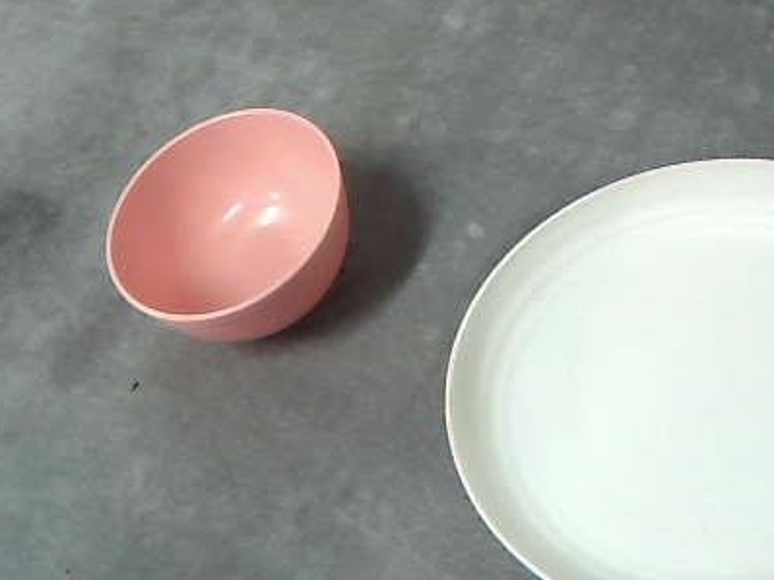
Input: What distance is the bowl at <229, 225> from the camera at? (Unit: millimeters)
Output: 459 mm
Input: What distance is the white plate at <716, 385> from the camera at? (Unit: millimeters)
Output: 349 mm
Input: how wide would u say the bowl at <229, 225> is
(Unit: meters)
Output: 0.12 m
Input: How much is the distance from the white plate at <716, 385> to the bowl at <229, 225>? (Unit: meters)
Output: 0.26 m
